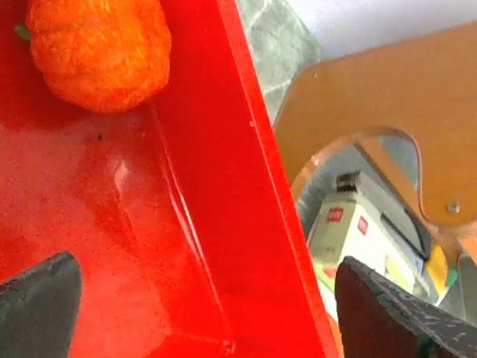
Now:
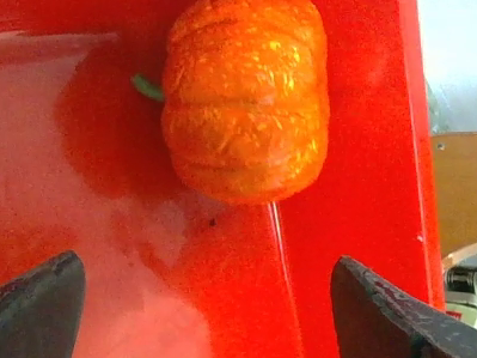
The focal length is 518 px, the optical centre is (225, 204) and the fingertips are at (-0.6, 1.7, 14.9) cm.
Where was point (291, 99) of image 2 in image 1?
[110, 18]
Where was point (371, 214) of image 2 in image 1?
[217, 113]
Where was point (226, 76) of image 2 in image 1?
[59, 7]
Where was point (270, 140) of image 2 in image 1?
[100, 49]
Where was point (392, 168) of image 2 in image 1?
[222, 72]
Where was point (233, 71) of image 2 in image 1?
[64, 2]
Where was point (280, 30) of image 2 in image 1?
out of view
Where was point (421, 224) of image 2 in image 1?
[250, 113]
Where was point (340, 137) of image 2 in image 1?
[182, 54]
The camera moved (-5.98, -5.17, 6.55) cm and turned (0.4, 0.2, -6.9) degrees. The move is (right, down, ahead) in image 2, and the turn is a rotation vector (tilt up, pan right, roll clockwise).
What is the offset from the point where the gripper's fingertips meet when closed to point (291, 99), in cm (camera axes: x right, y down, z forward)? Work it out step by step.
Same point in image 1: (110, 18)
Lens distortion: small
Without the rotation = (110, 18) rotated by (-0.4, -0.2, 6.9) degrees = (131, 9)
Shift in x = 131 - 291 = -160 px
Pixels from centre = 131 - 225 = -94 px
Depth = (focal length * move right - pixels from centre * move ahead) / shift = (518 * (-5.98) - (-94) * 6.55) / (-160) = (-3097.64 - (-615.7)) / (-160) = -2481.94 / (-160) = 15.5 cm
Right of the camera = (x - centre x) * depth / focal length = (291 - 225) * 15.5 / 518 = 2.0 cm
Down from the camera = (y - centre y) * depth / focal length = (99 - 204) * 15.5 / 518 = -3.1 cm
Offset = (right, down, depth) - fingertips = (2.0, -3.1, 15.5) - (-0.6, 1.7, 14.9) = (2.6, -4.8, 0.6) cm
Would closing now pinch that exact spot? no
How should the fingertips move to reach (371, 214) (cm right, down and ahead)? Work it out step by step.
Same point in image 1: (217, 113)
Lens distortion: small
Without the rotation = (217, 113) rotated by (-0.4, -0.2, 6.9) degrees = (226, 116)
Shift in x = 226 - 371 = -145 px
Pixels from centre = 226 - 225 = 1 px
Depth = (focal length * move right - pixels from centre * move ahead) / shift = (518 * (-5.98) - 1 * 6.55) / (-145) = (-3097.64 - 6.55) / (-145) = -3104.19 / (-145) = 21.4 cm
Right of the camera = (x - centre x) * depth / focal length = (371 - 225) * 21.4 / 518 = 6.0 cm
Down from the camera = (y - centre y) * depth / focal length = (214 - 204) * 21.4 / 518 = 0.4 cm
Offset = (right, down, depth) - fingertips = (6.0, 0.4, 21.4) - (-0.6, 1.7, 14.9) = (6.6, -1.3, 6.5) cm
Would closing now pinch that exact spot? no
